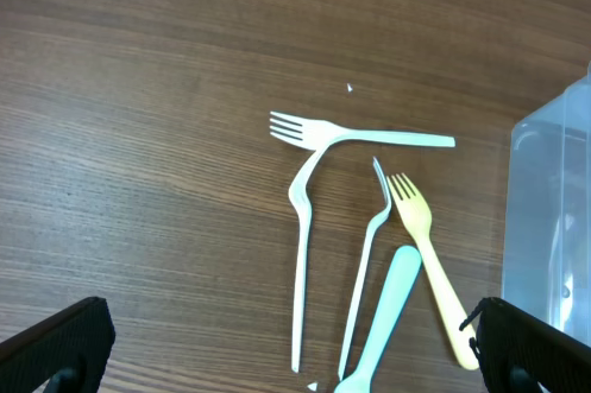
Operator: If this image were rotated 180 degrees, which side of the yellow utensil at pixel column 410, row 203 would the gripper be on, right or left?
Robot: Right
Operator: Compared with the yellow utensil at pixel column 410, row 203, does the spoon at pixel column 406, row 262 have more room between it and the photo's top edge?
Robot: Yes
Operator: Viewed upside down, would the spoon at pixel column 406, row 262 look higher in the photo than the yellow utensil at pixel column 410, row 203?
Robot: Yes
